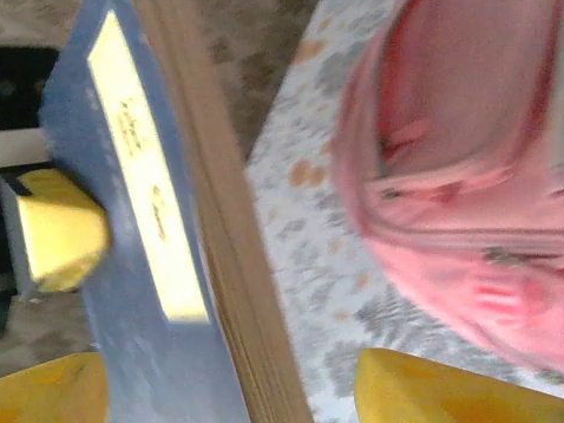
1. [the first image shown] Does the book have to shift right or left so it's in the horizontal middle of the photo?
right
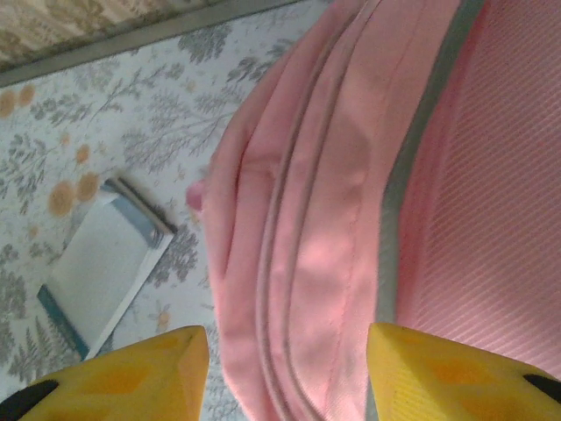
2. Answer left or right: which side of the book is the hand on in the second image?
right
